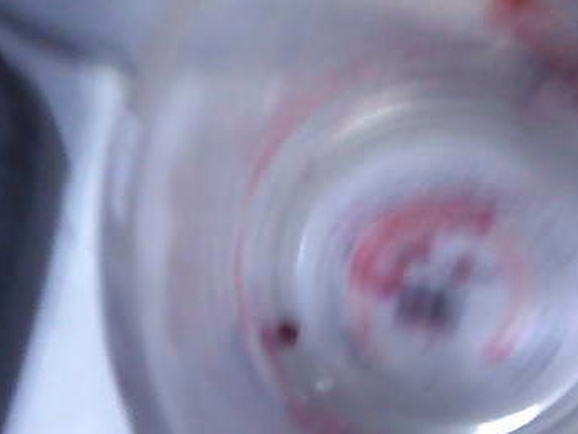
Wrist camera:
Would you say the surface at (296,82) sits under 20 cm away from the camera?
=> Yes.
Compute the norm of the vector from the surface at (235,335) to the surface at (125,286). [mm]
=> Roughly 24 mm in a straight line.
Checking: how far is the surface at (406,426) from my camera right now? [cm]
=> That's 14.2 cm.
